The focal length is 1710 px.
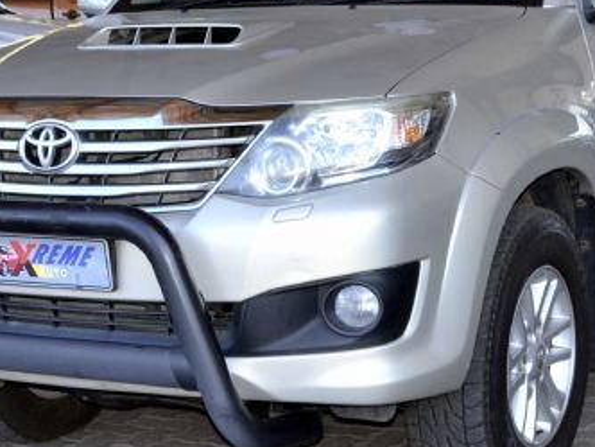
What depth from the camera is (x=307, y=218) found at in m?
4.25

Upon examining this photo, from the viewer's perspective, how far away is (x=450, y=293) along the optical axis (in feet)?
14.3

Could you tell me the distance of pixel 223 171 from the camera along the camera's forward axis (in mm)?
4353

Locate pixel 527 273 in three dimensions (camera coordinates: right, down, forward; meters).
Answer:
(0.63, 0.14, 4.67)

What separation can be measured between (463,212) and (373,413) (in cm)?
58

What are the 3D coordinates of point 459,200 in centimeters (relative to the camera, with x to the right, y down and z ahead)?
(42, -6, 439)

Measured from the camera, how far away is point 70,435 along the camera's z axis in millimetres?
5760

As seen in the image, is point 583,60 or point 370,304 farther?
point 583,60

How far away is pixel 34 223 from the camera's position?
4368mm

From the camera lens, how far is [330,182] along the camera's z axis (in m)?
4.32

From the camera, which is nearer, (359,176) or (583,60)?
(359,176)

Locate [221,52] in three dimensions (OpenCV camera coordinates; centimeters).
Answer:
(-21, -47, 472)

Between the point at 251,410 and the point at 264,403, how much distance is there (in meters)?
0.05

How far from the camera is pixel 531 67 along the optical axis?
487 cm

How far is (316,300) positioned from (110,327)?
1.85 feet

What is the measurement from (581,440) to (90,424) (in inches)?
65.3

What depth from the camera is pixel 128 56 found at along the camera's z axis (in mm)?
4802

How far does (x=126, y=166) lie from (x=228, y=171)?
0.92 feet

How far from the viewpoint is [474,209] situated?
4414 mm

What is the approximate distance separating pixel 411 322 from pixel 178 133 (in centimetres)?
76
